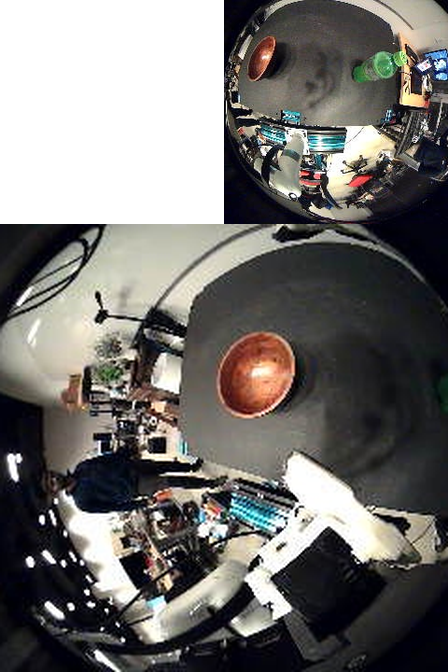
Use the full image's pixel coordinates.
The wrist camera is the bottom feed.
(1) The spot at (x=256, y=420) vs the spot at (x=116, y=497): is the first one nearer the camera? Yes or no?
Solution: Yes.
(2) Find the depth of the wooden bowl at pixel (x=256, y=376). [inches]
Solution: 13.7 inches.
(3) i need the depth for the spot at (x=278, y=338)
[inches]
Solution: 8.4 inches.
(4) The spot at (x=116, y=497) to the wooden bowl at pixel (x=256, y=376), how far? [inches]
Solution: 54.6 inches.
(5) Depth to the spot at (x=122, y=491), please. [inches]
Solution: 42.7 inches.
